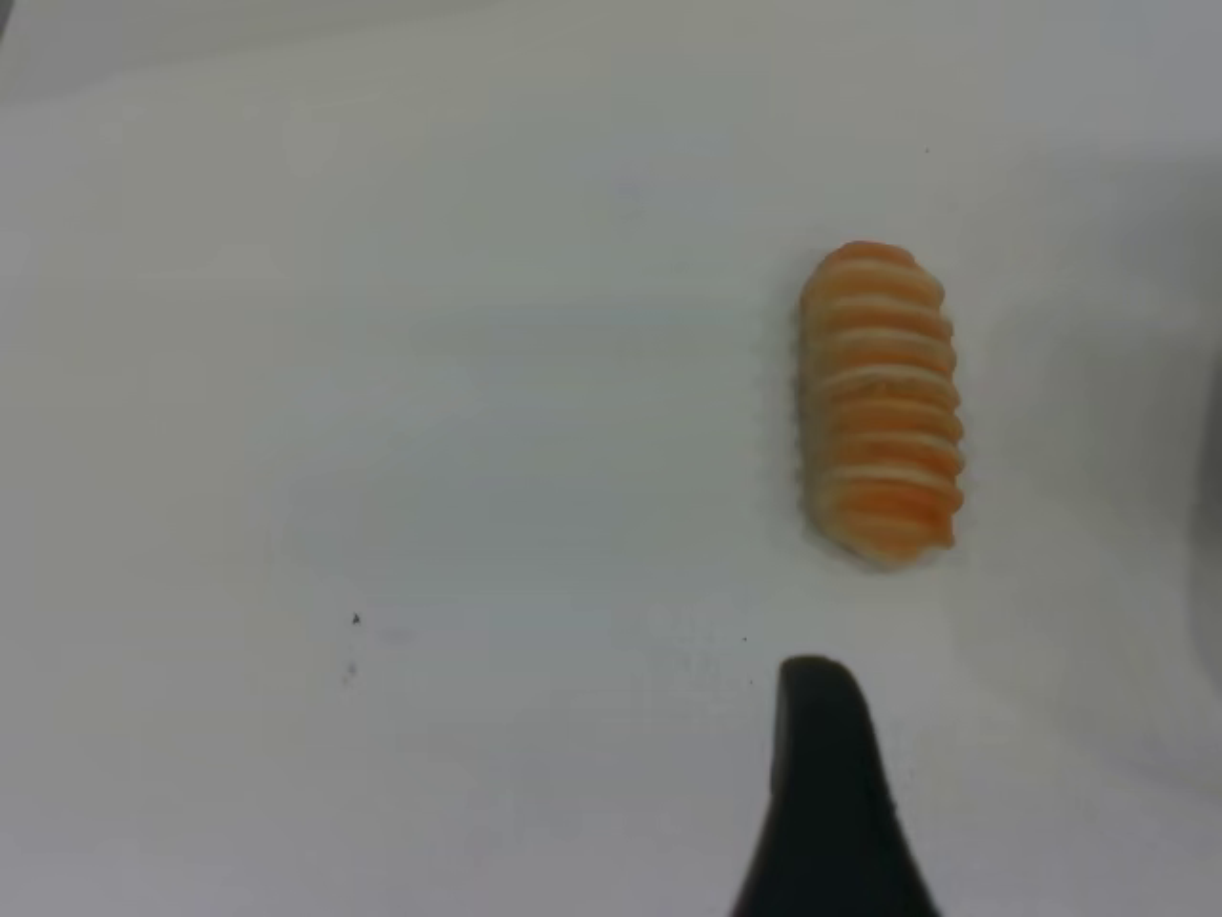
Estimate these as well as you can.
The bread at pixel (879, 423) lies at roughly 47 cm from the camera.
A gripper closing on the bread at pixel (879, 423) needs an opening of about 7 cm.
